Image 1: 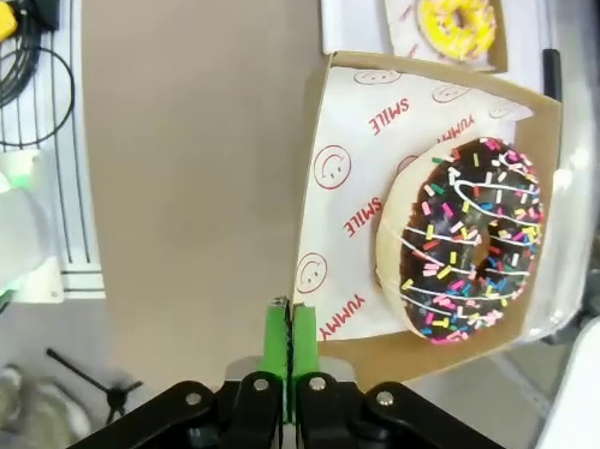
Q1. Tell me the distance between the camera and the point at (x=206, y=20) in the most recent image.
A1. Roughly 407 mm from the viewpoint.

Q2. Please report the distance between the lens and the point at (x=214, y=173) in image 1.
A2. It's roughly 454 mm from the lens.

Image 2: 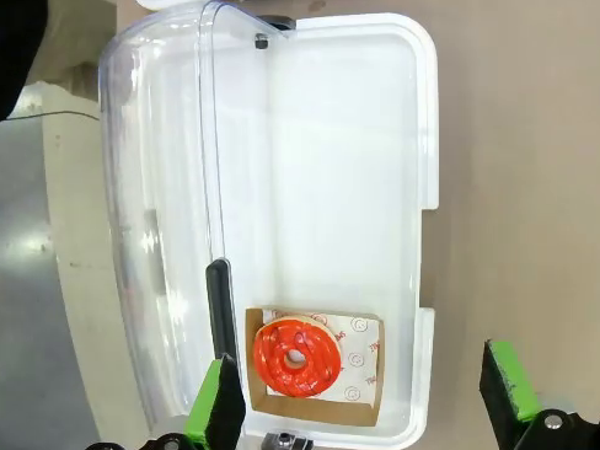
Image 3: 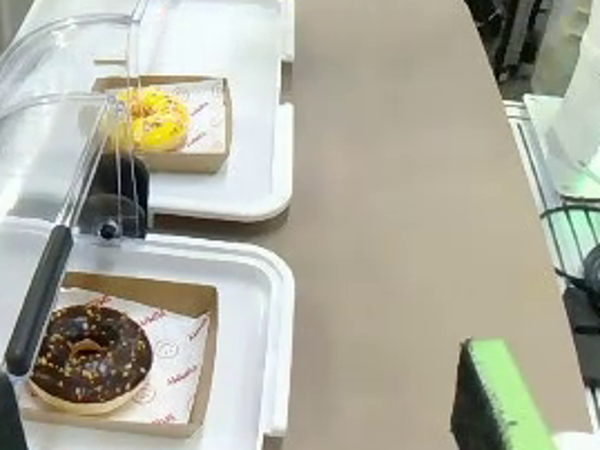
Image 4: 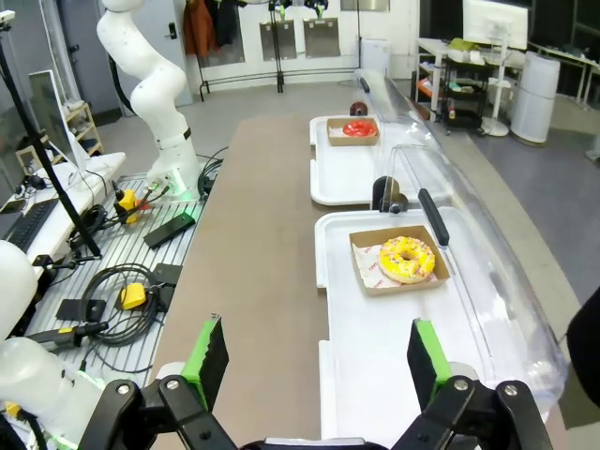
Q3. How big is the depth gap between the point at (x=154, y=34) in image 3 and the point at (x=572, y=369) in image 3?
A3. 284 mm farther.

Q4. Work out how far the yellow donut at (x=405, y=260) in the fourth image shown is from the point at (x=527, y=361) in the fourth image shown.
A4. That's roughly 304 mm.

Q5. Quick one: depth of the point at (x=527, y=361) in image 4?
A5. About 251 mm.

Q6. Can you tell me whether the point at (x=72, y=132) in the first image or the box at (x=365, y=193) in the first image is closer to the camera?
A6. Looks like the box at (x=365, y=193) in the first image.

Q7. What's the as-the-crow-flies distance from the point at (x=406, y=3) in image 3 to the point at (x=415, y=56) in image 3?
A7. They're about 147 mm apart.

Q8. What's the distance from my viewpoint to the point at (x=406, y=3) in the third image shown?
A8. About 1097 mm from the camera.

